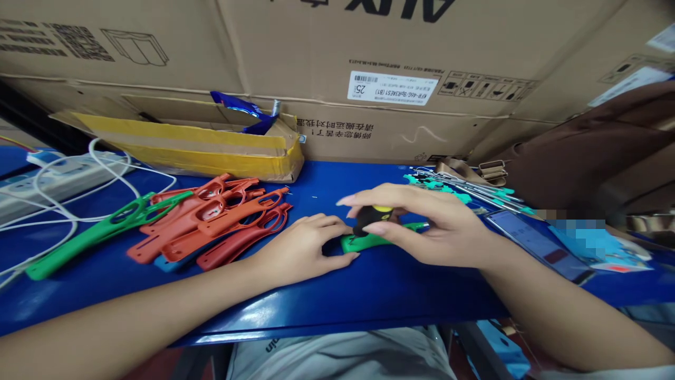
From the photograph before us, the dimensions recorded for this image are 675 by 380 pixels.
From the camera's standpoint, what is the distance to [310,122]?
0.336 m

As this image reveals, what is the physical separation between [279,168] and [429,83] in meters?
0.315

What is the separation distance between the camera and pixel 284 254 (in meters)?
0.185

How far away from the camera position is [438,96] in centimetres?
29.8

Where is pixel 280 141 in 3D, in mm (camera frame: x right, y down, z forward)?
(-92, -93, 246)

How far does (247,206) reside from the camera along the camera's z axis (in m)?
0.273

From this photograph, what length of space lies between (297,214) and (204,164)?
19.6 centimetres

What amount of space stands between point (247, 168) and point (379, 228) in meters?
0.276

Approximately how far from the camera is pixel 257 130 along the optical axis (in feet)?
0.820

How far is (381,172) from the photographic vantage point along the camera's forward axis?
442 millimetres

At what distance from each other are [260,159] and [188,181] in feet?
0.639

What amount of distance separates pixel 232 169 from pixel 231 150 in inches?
2.36

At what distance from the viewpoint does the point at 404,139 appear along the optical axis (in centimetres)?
38.7

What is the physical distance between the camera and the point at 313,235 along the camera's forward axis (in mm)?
199

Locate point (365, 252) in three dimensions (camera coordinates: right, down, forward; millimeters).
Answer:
(34, 124, 252)

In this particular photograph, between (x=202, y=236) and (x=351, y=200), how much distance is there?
9.31 inches

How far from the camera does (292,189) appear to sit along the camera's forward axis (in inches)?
13.61

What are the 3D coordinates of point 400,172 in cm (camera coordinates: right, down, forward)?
(14.9, -5.9, 44.0)
